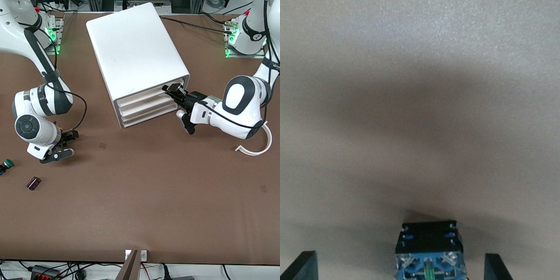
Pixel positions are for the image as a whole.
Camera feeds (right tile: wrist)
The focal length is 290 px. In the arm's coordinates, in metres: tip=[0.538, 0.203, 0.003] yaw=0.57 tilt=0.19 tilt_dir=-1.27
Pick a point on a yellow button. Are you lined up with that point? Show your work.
Yellow button: at (430, 262)
Going straight down, the gripper lands at: (403, 259)
Gap right in the picture ≈ 0.015 m
Gap up in the picture ≈ 0.013 m
Picture right, in the arm's axes = (cos(yaw), sin(yaw)) = (cos(0.57), sin(0.57)) = (0.842, 0.540)
Picture up, in the arm's axes = (-sin(yaw), cos(yaw)) = (-0.540, 0.842)
Move = gap right * picture right + gap up * picture up = 0.015 * (0.842, 0.540) + 0.013 * (-0.540, 0.842) = (0.006, 0.019) m
Target = tip + move = (0.538, 0.203) + (0.006, 0.019) = (0.544, 0.222) m
Distance to move = sqrt(0.006^2 + 0.019^2) = 0.01992 m
Lined up (within 0.02 m)? 0.01992 < 0.02, so yes
